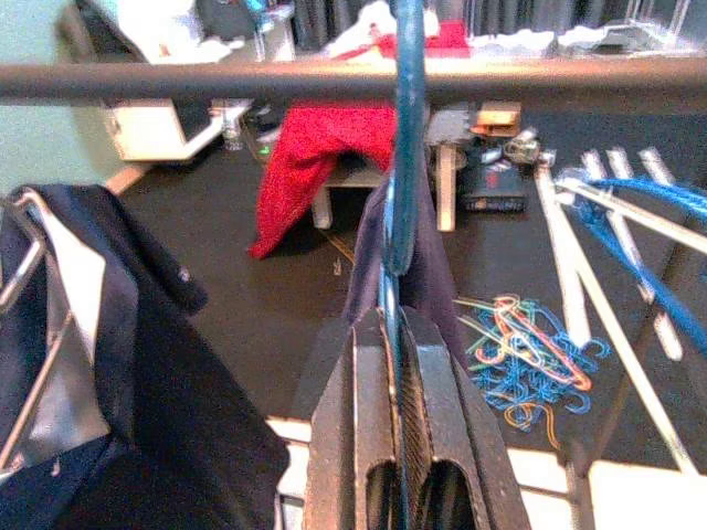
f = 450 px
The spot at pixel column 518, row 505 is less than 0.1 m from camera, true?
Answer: Yep.
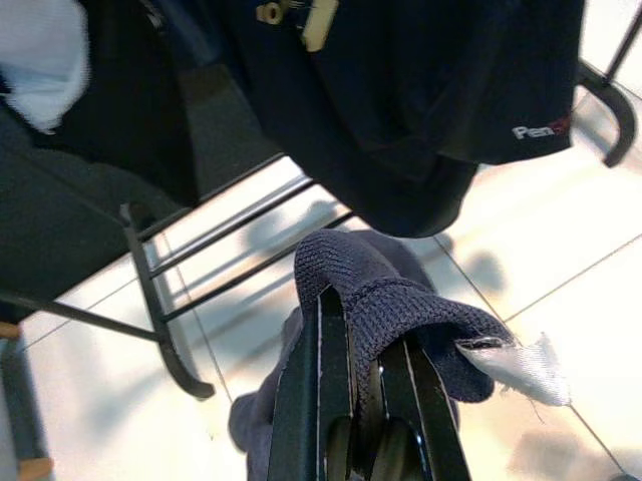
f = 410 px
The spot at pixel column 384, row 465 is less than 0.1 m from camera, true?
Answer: Yep.
